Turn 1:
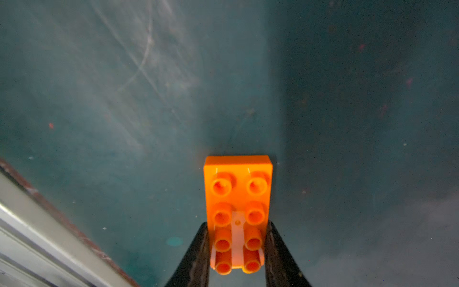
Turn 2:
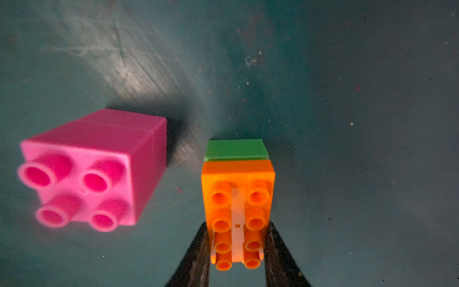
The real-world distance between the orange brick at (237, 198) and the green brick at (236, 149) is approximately 2.3 centimetres.
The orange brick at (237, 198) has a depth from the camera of 7.7 centimetres.
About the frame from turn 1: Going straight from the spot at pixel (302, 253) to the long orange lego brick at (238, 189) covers 11.1 centimetres.
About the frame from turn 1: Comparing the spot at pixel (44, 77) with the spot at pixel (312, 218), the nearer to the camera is the spot at pixel (44, 77).
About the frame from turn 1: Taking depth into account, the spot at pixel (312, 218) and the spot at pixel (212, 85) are 11.1 centimetres apart.
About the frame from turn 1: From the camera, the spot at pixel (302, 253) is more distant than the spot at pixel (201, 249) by 6.1 centimetres.
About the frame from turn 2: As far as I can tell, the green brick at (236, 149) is 8.6 centimetres from the camera.
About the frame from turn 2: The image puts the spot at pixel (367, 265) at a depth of 16.7 centimetres.
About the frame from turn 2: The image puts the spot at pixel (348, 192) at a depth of 12.5 centimetres.
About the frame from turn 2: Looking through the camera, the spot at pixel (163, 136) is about 8.7 centimetres away.
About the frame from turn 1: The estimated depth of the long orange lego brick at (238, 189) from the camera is 7.8 centimetres.
